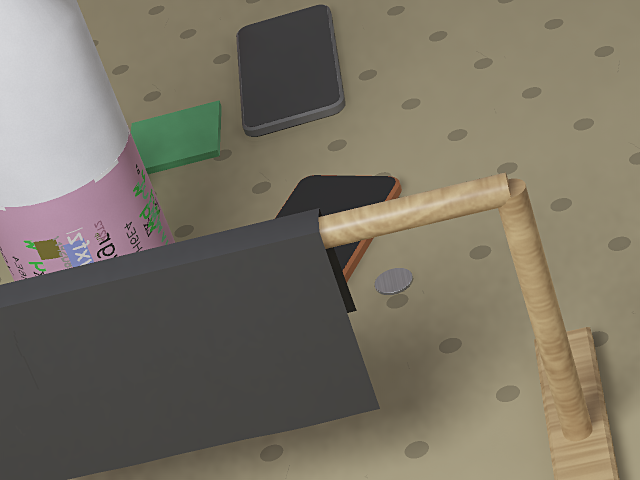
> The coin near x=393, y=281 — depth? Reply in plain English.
The depth is 112.7cm.
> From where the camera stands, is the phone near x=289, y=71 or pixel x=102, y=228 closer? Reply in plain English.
Pixel x=102, y=228, by the look of it.
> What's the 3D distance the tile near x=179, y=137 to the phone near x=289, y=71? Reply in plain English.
Somewhere around 8.9cm.
